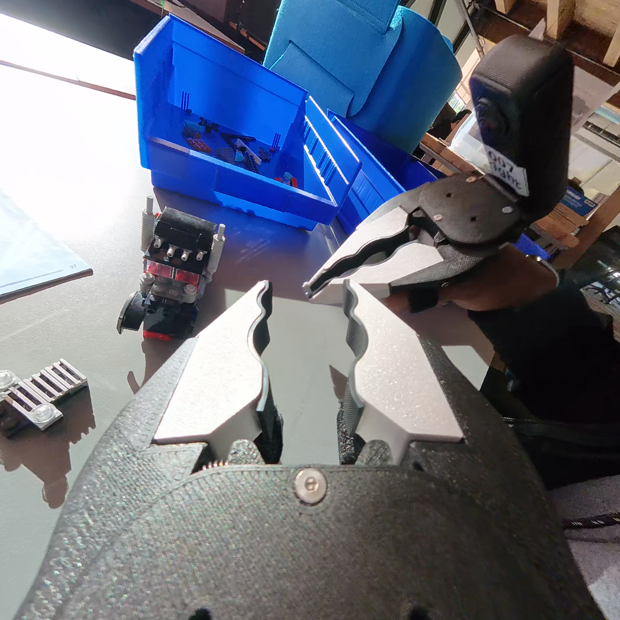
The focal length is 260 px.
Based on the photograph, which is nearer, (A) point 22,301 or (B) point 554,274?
(A) point 22,301

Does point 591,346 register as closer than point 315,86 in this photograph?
Yes

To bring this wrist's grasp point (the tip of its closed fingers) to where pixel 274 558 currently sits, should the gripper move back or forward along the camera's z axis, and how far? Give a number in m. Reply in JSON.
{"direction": "back", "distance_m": 0.111}

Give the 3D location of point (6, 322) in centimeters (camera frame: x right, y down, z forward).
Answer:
(-16.0, 0.6, 13.8)

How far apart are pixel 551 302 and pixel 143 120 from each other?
1.200 feet

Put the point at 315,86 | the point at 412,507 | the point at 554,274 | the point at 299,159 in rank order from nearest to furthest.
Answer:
the point at 412,507 < the point at 554,274 < the point at 299,159 < the point at 315,86

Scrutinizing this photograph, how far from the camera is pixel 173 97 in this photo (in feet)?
1.275

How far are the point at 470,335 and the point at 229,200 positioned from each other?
360mm

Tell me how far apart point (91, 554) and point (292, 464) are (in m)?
0.124

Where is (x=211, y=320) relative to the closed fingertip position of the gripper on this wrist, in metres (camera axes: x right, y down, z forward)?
(-0.074, 0.024, 0.042)

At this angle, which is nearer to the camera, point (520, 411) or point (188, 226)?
point (188, 226)

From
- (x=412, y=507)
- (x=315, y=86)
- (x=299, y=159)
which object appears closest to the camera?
(x=412, y=507)

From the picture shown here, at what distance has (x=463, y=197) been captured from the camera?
0.191m

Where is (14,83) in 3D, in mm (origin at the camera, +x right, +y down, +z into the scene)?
(-308, -236, 271)

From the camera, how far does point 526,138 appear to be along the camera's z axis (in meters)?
0.132

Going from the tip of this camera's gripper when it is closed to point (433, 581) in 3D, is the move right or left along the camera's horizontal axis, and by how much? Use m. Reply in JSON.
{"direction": "right", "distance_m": 0.019}

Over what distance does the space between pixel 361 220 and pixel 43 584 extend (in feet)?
1.244

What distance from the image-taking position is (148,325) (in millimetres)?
156

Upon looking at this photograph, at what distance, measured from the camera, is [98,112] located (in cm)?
30.7

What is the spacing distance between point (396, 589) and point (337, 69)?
64.5 cm

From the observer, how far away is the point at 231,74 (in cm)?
40.7

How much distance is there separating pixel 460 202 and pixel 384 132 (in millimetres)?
423

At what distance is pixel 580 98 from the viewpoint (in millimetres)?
1111

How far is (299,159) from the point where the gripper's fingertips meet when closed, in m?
0.354

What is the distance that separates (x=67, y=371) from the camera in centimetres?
12.8

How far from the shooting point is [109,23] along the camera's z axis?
4.961 feet

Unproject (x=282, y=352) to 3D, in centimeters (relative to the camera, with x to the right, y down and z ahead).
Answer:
(-2.2, 3.3, 20.5)
